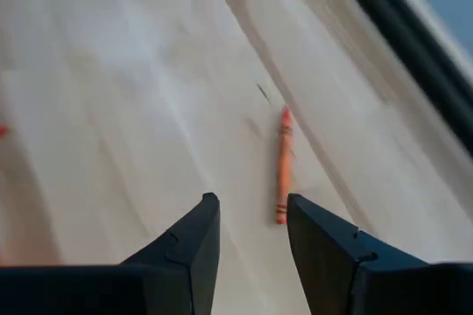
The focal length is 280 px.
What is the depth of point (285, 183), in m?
0.217
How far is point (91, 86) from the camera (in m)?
0.259
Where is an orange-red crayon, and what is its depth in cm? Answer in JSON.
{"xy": [284, 161], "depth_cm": 22.1}
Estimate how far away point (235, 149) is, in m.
0.231
